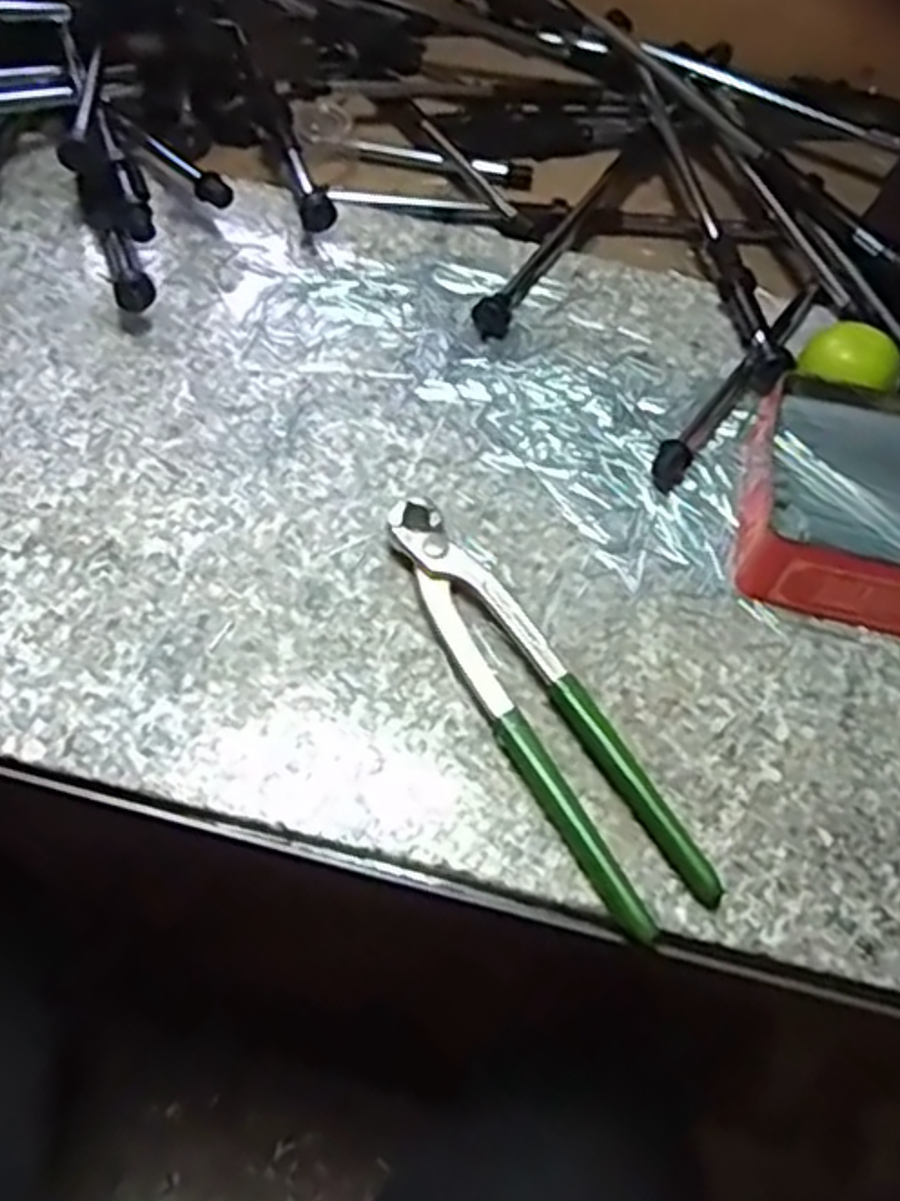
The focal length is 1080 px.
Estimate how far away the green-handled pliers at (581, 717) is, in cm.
44.0
